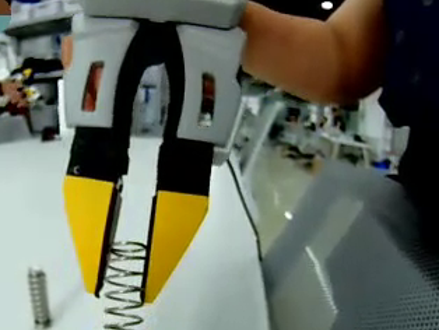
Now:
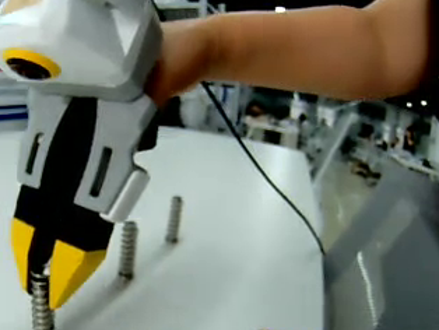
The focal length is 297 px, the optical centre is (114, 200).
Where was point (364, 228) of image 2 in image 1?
[303, 227]
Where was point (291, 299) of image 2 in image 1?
[231, 319]
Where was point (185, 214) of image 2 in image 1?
hidden
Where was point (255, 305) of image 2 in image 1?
out of view
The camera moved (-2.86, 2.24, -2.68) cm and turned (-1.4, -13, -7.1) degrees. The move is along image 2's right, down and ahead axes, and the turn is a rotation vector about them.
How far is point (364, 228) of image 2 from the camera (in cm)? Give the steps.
Same point in image 1: (303, 227)
Lens distortion: too large to triangulate
Depth by eye ~ 27.2 cm
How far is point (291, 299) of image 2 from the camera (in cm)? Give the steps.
Same point in image 1: (231, 319)
Lens distortion: too large to triangulate
Depth by eye ~ 24.9 cm
